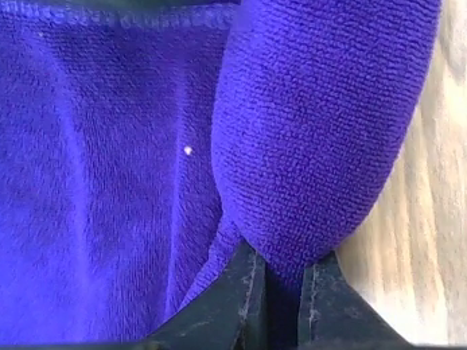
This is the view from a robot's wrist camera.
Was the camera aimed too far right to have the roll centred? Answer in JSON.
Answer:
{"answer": "no"}
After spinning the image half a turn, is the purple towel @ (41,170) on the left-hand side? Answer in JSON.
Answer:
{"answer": "no"}
